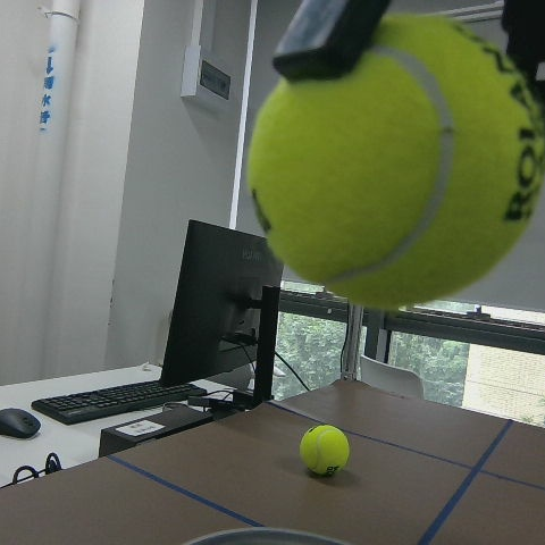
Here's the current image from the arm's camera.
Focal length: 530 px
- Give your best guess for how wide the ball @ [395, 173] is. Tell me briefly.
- The ball @ [395, 173] is approximately 2.6 inches in width.
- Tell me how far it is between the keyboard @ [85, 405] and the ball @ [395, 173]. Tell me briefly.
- The Euclidean distance from the keyboard @ [85, 405] to the ball @ [395, 173] measures 47.0 inches.
